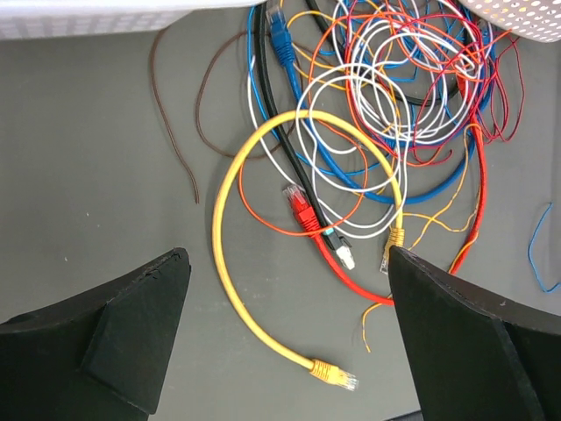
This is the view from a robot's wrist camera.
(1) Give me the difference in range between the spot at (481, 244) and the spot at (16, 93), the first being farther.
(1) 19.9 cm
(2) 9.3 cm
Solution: 1
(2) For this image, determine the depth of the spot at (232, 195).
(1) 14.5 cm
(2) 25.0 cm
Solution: 2
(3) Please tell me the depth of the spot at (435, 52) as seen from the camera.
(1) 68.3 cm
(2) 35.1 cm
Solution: 2
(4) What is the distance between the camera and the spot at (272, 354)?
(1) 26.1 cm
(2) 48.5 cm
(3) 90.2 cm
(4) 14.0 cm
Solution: 1
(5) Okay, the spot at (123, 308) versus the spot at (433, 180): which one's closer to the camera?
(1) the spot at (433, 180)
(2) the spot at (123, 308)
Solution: 2
